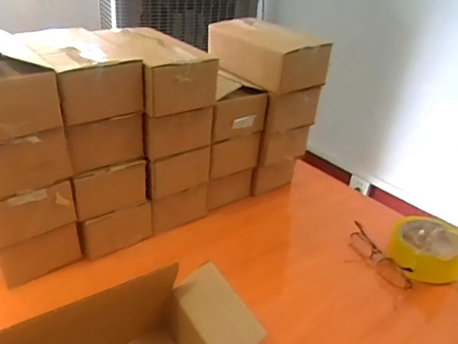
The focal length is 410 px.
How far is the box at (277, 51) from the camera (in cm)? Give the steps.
Edge pixels: (207, 38), (327, 75)
Actual size ≈ 22.6 cm
Apparent size = √((327 - 207)² + (75 - 38)²) = 126 px
Distance = focal length · actual size / apparent size = 410 · 22.6 / 126 = 73.5 cm
